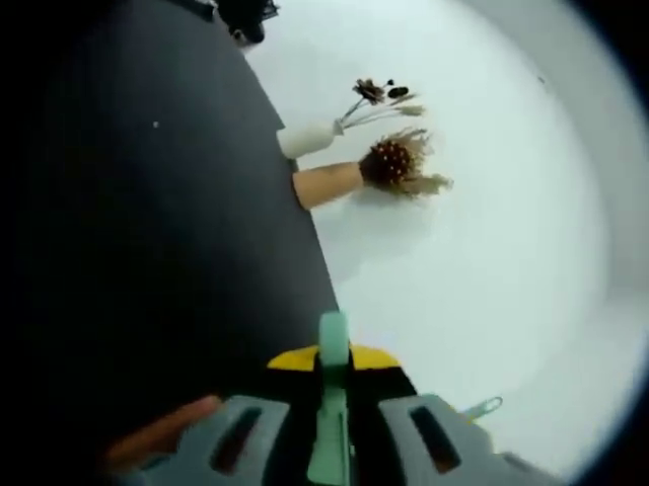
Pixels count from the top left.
Query: What's the z-distance of point (421, 241) from the camera? I need it in mm.
Result: About 542mm.
Query: Find the depth of point (443, 96). I need it in mm.
Result: About 539mm.
Query: does point (493, 110) sit closer to the lens than point (187, 198) does
True or false?
Result: False.
Query: camera-to-point (460, 252) minus camera-to-point (211, 106)? I need it in mm.
Result: About 395mm.
Query: Compute the norm of the vector from point (187, 198) to point (460, 252). I need it in mm.
Result: About 620mm.
